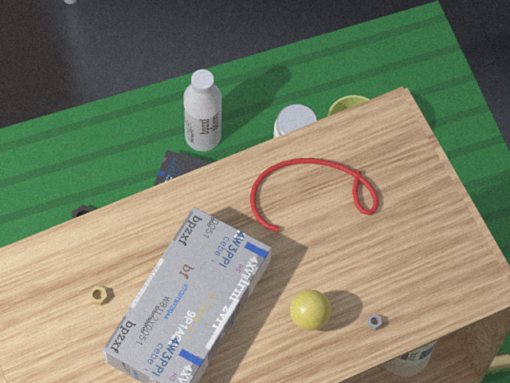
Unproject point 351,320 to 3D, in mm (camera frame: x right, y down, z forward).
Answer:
(95, 127, 1414)

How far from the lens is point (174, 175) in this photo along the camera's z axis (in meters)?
2.005

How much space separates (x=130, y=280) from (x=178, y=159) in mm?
606

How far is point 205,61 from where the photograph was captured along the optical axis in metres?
3.005

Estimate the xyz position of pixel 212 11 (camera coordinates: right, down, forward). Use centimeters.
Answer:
(-9.1, -38.2, 305.7)

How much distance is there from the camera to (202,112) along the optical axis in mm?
1953

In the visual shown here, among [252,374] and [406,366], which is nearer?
[252,374]

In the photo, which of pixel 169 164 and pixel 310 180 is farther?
pixel 169 164

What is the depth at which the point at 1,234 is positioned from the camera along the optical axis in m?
1.995

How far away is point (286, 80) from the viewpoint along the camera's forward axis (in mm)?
2110

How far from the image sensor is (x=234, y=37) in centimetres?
303.1

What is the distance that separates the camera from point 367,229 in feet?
4.776

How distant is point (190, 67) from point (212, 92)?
106.9 centimetres

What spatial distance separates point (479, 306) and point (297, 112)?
0.574 m

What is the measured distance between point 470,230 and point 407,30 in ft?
2.456

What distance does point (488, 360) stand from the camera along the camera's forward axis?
1598 millimetres

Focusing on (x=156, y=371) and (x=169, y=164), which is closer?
(x=156, y=371)
